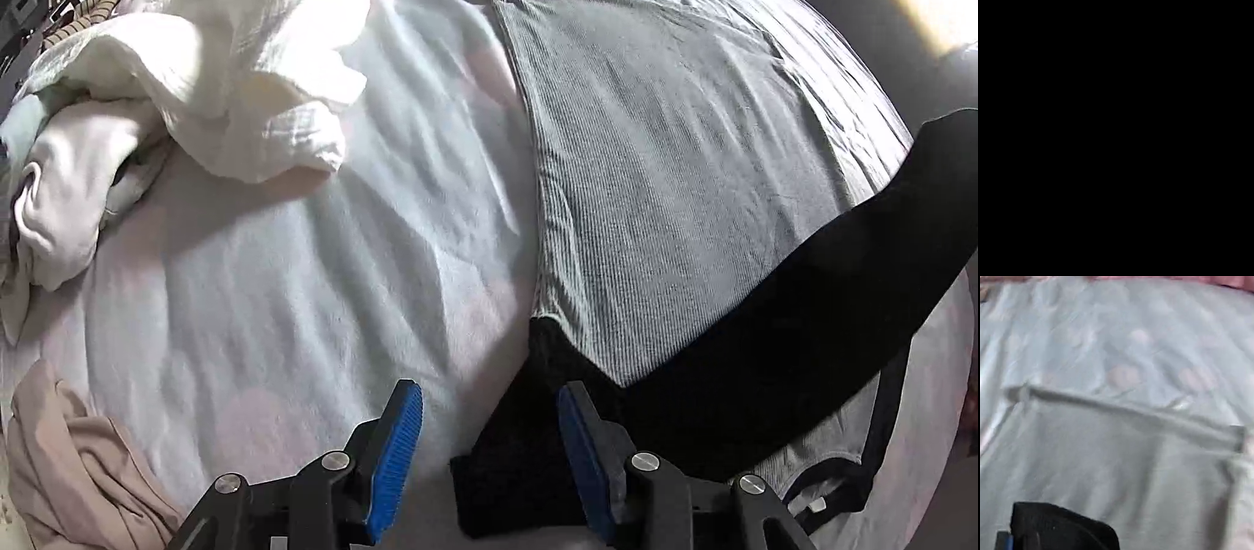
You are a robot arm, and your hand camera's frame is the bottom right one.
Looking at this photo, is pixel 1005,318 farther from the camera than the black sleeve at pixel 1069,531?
yep
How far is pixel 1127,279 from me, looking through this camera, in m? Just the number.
0.994
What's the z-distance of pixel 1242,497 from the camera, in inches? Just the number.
14.3
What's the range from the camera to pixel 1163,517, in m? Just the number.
0.335
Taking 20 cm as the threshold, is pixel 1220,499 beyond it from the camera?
yep
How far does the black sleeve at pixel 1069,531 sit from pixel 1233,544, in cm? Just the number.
25.3
